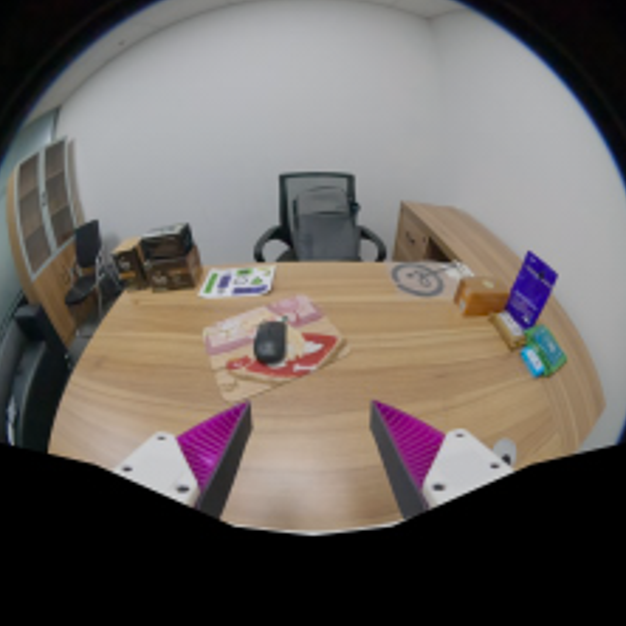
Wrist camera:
**Question:** point [232, 170] or point [148, 246] nearer to camera
**Answer:** Point [148, 246].

**Question:** Which is the more distant of point [210, 305] and point [246, 224]?
**Answer:** Point [246, 224].

**Question:** Say the depth of point [303, 286]. [metres]
**Answer:** 0.629 meters.

